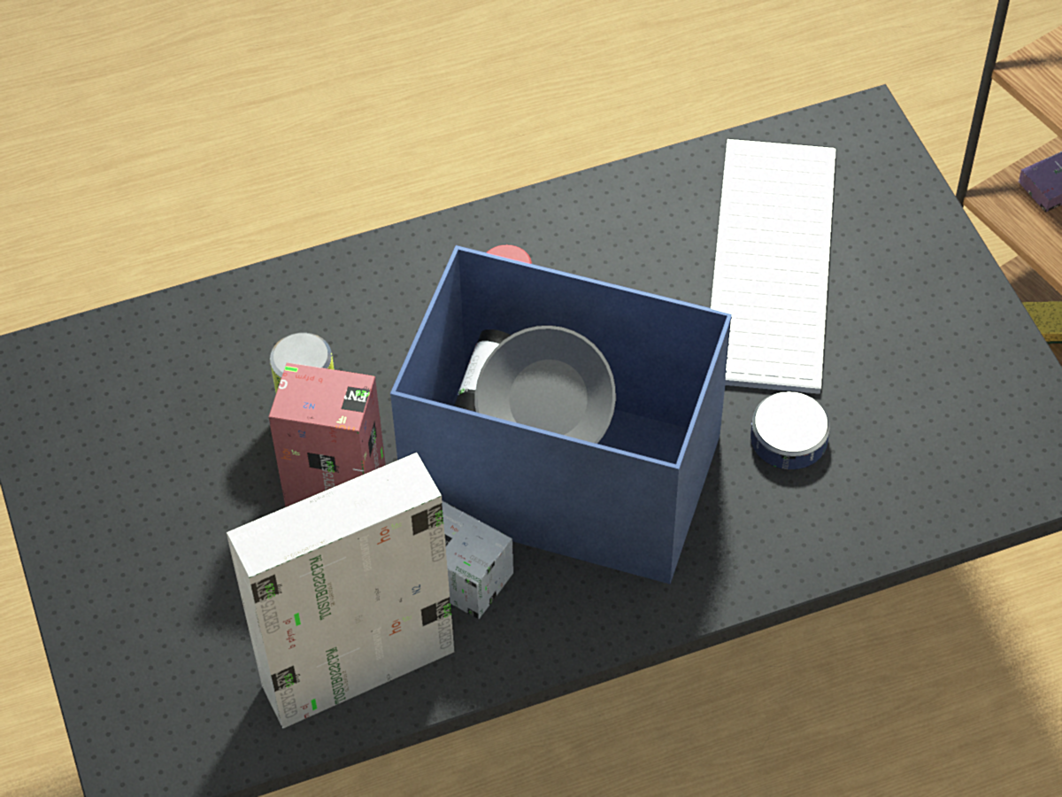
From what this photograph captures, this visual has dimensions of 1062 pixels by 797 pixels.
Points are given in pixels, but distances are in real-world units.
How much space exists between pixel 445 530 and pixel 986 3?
79.53 inches

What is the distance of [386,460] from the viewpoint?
8.049ft

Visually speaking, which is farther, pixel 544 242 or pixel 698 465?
pixel 544 242

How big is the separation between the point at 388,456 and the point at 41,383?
0.41m

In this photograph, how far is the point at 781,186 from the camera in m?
2.65

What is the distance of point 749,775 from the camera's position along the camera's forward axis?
10.091 feet

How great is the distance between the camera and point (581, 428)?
2.32 m

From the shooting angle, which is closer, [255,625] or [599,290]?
[255,625]

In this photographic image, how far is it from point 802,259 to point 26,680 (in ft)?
4.31

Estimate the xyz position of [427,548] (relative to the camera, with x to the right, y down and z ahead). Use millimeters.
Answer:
(-99, 143, 2130)

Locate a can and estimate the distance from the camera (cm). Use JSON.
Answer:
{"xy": [789, 430], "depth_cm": 242.7}

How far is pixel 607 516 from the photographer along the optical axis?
2.29m

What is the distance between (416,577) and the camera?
7.095 ft

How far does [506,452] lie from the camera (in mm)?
2254

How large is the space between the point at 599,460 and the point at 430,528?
20.4 cm

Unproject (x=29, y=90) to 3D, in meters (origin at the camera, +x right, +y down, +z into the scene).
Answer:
(-0.861, -0.528, 3.836)

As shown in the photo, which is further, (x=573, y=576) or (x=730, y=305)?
(x=730, y=305)

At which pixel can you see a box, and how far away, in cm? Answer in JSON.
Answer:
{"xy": [324, 429], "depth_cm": 227.5}

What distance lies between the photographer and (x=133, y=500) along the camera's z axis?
7.963ft
